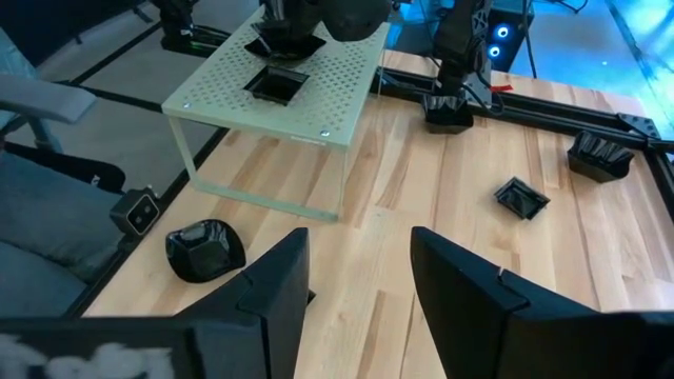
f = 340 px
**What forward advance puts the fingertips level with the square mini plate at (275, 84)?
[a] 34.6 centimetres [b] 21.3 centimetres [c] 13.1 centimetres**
[a]

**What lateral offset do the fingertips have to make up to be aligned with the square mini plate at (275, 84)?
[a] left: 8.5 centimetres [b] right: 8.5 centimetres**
[a]

